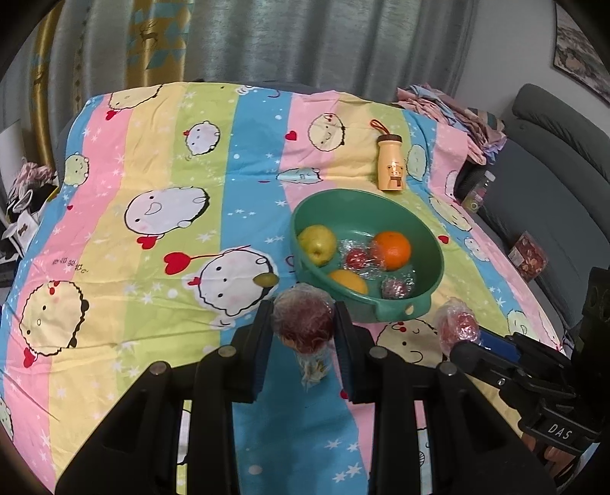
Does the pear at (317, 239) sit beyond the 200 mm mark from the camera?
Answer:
yes
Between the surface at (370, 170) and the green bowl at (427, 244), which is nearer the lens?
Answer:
the green bowl at (427, 244)
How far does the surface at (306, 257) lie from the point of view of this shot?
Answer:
236 mm
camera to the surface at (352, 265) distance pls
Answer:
313 mm
